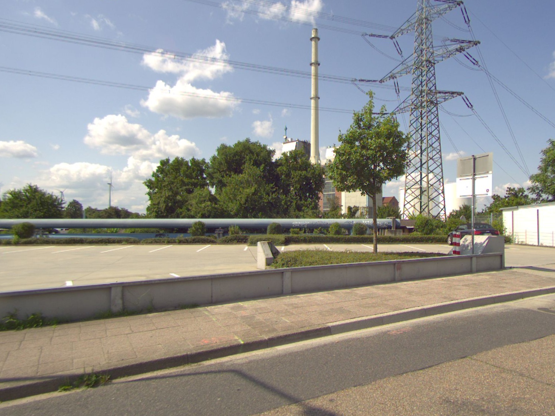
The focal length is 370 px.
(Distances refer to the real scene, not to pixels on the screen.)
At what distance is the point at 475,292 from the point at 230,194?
3541cm

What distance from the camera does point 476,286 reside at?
768cm

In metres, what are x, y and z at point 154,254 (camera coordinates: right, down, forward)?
(-5.70, 2.05, 17.46)

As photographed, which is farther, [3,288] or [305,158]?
[305,158]

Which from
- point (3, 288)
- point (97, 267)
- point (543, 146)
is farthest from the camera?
point (543, 146)

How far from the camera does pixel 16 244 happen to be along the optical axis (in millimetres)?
23565

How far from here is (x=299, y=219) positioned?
36.7m

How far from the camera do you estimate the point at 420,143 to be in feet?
223

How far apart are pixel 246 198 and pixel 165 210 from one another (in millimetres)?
8924

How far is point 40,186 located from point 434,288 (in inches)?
2550

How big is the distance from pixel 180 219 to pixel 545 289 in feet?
109

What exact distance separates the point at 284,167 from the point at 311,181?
5.62 m

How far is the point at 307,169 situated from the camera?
67.2 m

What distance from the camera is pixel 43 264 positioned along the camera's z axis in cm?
1388

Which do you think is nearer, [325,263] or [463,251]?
[325,263]

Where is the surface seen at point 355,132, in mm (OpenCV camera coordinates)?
(2192, -2048, 10355)

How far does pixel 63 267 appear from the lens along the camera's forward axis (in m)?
12.8

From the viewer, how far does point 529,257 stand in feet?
43.6

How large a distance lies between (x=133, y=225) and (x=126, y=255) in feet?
88.4

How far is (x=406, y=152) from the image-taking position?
10.5m

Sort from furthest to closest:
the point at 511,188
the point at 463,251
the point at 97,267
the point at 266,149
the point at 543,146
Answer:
1. the point at 266,149
2. the point at 511,188
3. the point at 543,146
4. the point at 97,267
5. the point at 463,251

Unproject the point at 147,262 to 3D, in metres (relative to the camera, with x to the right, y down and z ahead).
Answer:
(-4.71, 1.92, 13.67)
